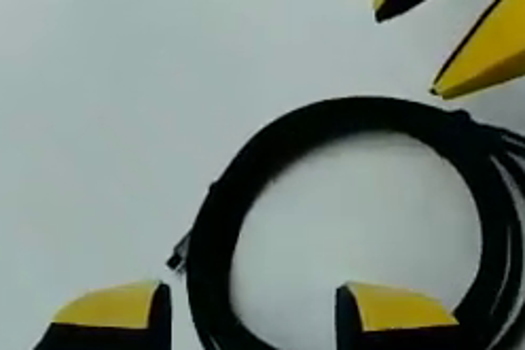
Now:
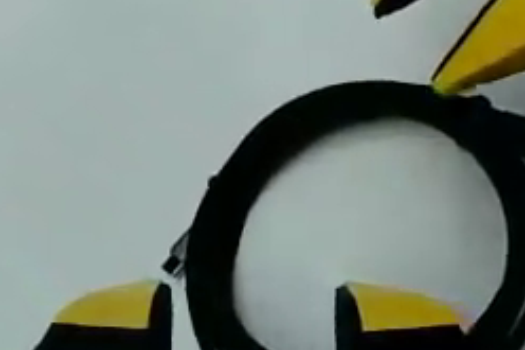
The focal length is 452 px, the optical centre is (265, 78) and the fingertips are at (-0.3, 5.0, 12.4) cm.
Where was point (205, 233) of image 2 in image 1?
[204, 235]
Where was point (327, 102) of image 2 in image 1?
[318, 116]
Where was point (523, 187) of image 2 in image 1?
[499, 193]
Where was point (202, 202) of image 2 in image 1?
[202, 206]
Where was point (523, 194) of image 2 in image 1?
[498, 199]
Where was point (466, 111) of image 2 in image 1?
[448, 124]
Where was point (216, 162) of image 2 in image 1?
[216, 171]
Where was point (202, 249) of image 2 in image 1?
[201, 249]
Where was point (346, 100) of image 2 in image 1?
[336, 114]
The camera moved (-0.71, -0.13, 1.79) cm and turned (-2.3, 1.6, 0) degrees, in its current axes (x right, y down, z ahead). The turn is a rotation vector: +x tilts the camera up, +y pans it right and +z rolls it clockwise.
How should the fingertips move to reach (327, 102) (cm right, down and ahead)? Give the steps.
In image 1: (318, 116)
Lens distortion: small
Without the rotation = (318, 116) rotated by (2.3, -1.6, 0) degrees = (305, 98)
Parallax in x = 305 - 327 = -22 px
Pixels from centre = 305 - 265 = 40 px
Depth = (focal length * move right - pixels from centre * move ahead) / parallax = (452 * (-0.71) - 40 * 1.79) / (-22) = (-320.92 - 71.6) / (-22) = -392.52 / (-22) = 17.8 cm
Right of the camera = (x - centre x) * depth / focal length = (327 - 265) * 17.8 / 452 = 2.4 cm
Down from the camera = (y - centre y) * depth / focal length = (102 - 78) * 17.8 / 452 = 0.9 cm
From the fingertips = (right, down, depth) - fingertips = (2.4, 0.9, 17.8) - (-0.3, 5.0, 12.4) = (2.7, -4.1, 5.4) cm
Is that point where the fingertips would close? no
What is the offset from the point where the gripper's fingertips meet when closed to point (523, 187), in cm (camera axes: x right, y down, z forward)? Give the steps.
In image 1: (499, 193)
Lens distortion: too large to triangulate
Depth ≈ 13.6 cm
Right of the camera ≈ 9.0 cm
Down from the camera ≈ 3.8 cm
From the fingertips = (right, down, depth) - fingertips = (9.0, 3.8, 13.6) - (-0.3, 5.0, 12.4) = (9.3, -1.2, 1.2) cm
Is that point where the fingertips would close? no
